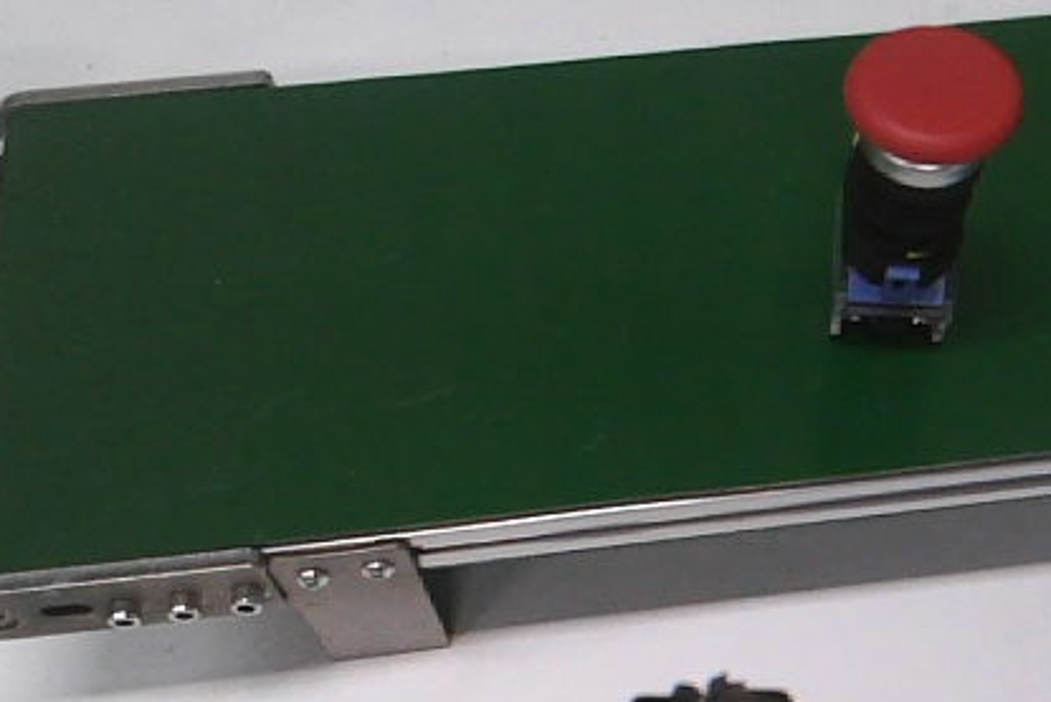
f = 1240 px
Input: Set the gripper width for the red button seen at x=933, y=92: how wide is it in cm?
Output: 3.7 centimeters.
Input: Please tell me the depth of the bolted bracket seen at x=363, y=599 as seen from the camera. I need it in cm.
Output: 32.3 centimeters.
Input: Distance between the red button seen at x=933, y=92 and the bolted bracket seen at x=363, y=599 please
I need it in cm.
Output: 18.7 centimeters.
